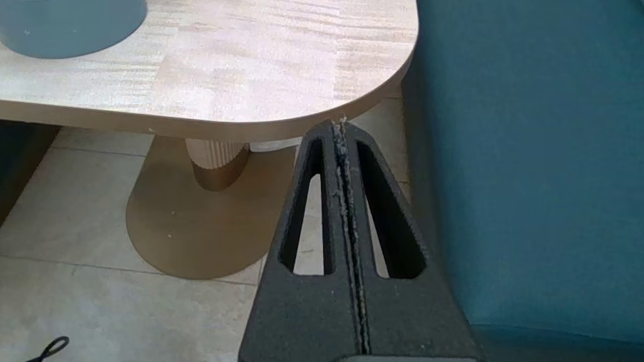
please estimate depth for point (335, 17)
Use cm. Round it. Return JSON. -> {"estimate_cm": 37}
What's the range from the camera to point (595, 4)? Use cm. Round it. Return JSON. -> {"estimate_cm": 92}
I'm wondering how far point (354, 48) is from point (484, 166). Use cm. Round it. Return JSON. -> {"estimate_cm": 38}
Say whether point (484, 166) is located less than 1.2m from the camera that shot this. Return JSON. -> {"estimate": true}
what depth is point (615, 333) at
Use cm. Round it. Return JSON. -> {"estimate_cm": 54}
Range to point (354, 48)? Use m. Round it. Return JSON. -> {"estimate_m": 0.35}
